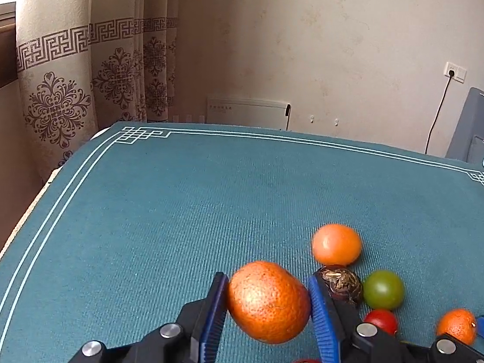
Does the orange fruit at x=268, y=302 fit in 8 cm of space side to side?
A) Yes
B) No
Answer: A) Yes
Between the green tomato at x=384, y=288 and the orange fruit at x=268, y=302, which is nearer the lens?
A) the orange fruit
B) the green tomato
Answer: A) the orange fruit
